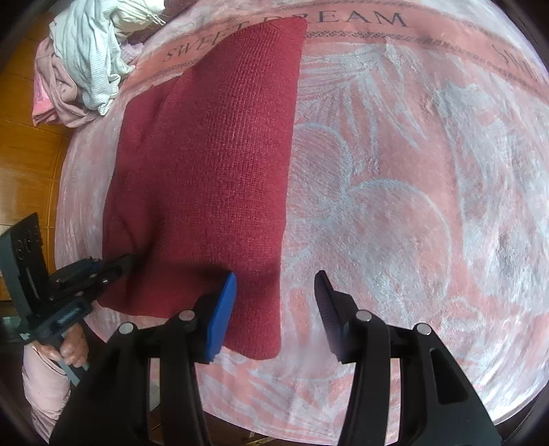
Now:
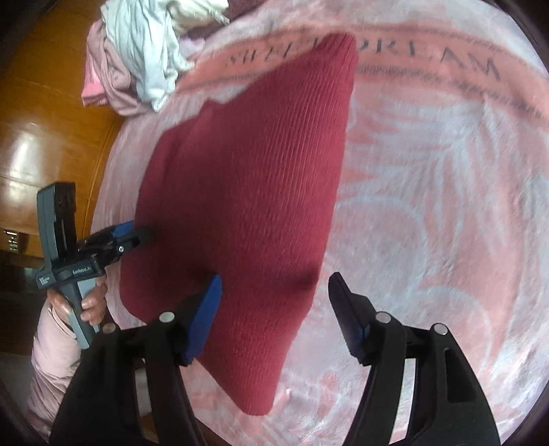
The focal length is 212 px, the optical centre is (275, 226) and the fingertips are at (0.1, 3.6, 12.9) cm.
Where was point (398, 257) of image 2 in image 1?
[324, 164]
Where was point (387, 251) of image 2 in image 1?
[313, 163]
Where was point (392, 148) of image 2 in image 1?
[305, 88]
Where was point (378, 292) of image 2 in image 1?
[315, 198]
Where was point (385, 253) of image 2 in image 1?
[313, 165]
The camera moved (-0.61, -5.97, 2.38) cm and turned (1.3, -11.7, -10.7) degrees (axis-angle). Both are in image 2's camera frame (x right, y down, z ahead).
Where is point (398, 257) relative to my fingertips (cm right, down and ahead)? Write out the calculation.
Same point in image 1: (324, 164)
Lens distortion: too large to triangulate
Depth by eye ≈ 13.8 cm
Right of the camera ≈ 9.2 cm
Down from the camera ≈ 2.3 cm
Offset = (right, down, depth) − fingertips = (9.2, 2.3, 13.8) − (0.1, 3.6, 12.9) = (9.1, -1.3, 0.9) cm
Would the fingertips close on that exact spot? no
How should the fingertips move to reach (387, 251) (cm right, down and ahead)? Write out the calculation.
Same point in image 1: (313, 163)
Lens distortion: too large to triangulate
Depth by eye ≈ 14.3 cm
Right of the camera ≈ 8.4 cm
Down from the camera ≈ 1.9 cm
Offset = (right, down, depth) − fingertips = (8.4, 1.9, 14.3) − (0.1, 3.6, 12.9) = (8.3, -1.7, 1.4) cm
Would the fingertips close on that exact spot? no
